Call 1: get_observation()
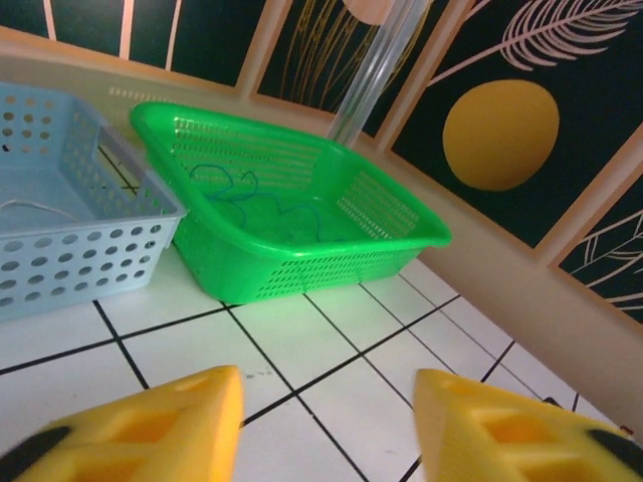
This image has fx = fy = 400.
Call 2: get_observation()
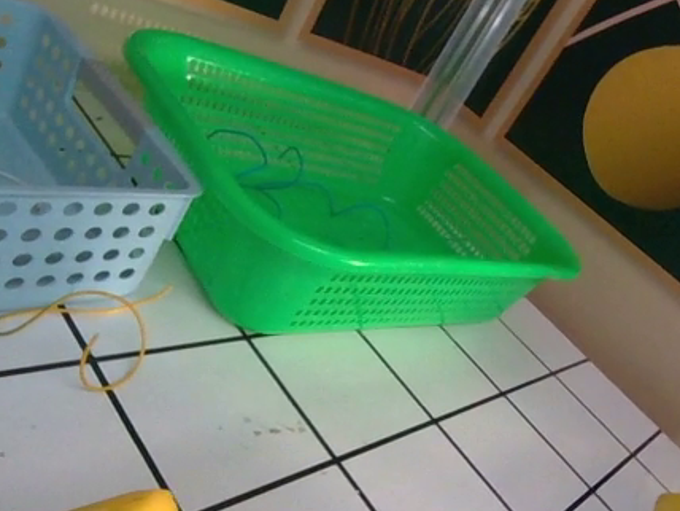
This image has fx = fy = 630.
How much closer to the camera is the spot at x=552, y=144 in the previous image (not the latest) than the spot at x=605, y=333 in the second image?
10.0 cm

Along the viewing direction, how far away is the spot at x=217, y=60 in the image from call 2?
about 51.1 cm

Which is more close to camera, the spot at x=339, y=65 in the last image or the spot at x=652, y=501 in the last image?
the spot at x=652, y=501 in the last image

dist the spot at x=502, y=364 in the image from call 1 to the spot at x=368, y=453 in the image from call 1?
about 28.8 cm

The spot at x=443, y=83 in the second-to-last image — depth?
about 68.7 cm

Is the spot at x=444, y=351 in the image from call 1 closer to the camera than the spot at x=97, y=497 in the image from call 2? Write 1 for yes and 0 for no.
0

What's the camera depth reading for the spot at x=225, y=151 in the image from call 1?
about 50.8 cm

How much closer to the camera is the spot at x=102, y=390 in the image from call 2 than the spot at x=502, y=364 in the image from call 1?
19.2 cm

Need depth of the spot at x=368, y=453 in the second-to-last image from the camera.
about 30.5 cm

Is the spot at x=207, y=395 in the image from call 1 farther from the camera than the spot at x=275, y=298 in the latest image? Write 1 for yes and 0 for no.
0

